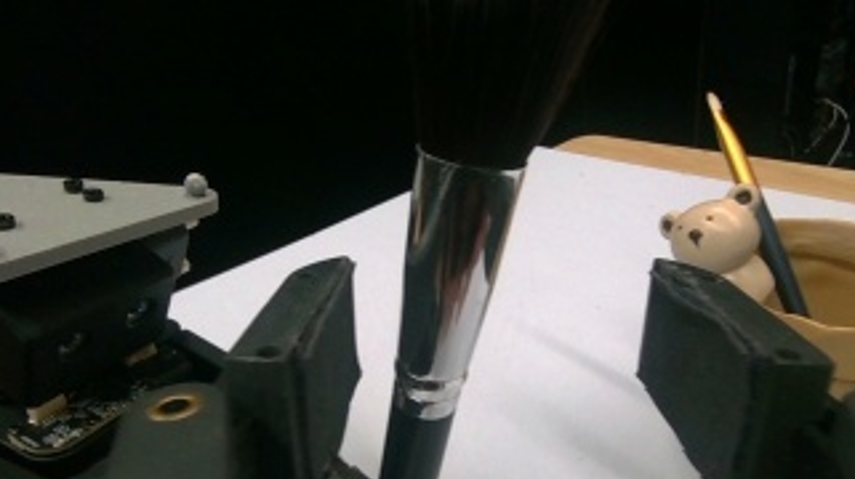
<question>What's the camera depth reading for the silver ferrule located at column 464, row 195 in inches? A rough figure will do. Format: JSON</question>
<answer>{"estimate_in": 3}</answer>
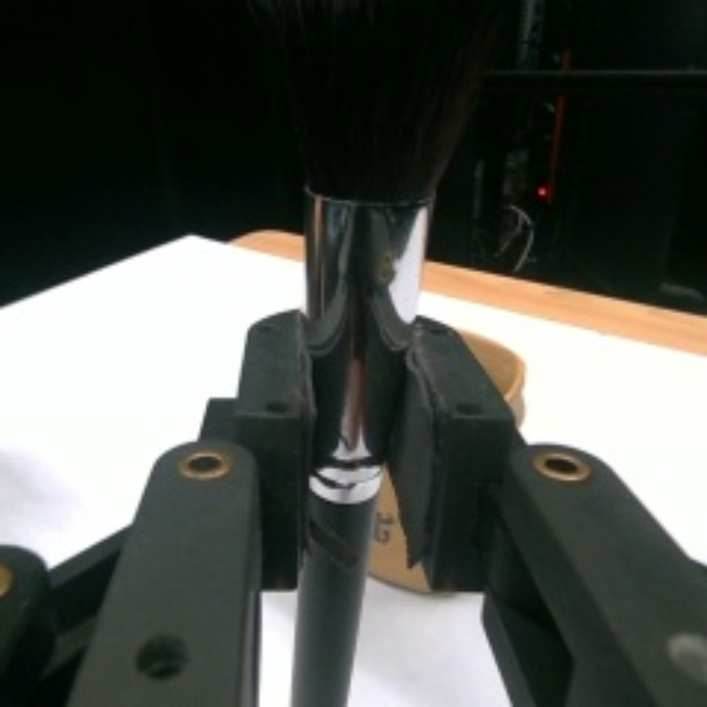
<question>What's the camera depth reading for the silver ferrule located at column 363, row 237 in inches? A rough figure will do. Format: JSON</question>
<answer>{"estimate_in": 3}</answer>
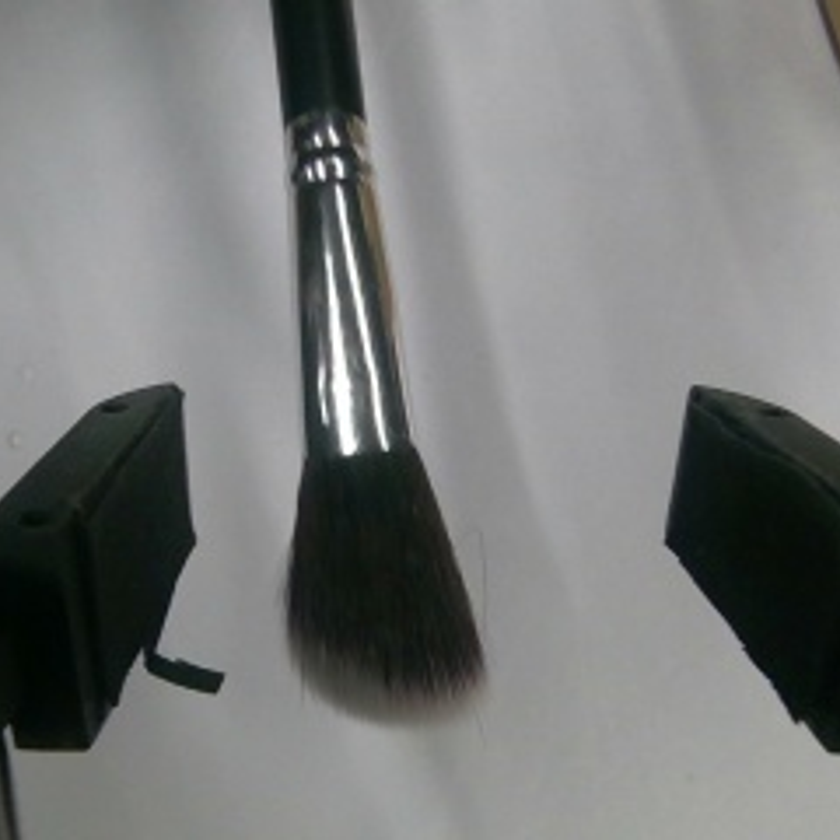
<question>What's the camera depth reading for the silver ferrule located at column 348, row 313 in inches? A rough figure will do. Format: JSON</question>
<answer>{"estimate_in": 4}</answer>
